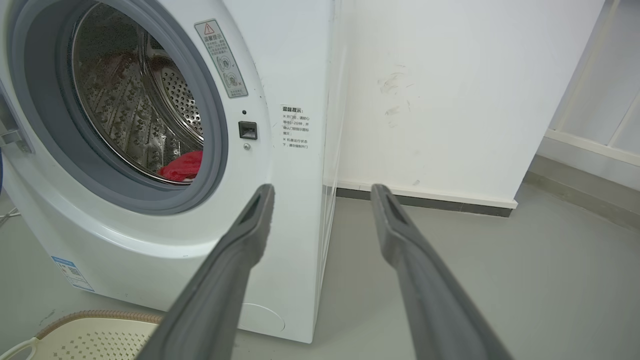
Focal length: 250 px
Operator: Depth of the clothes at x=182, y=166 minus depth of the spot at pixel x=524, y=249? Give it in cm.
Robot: -25.9
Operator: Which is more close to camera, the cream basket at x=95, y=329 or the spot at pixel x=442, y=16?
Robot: cream basket at x=95, y=329
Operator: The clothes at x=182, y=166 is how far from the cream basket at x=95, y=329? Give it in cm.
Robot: 34.5
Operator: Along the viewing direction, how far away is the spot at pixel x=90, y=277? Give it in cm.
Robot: 53.7
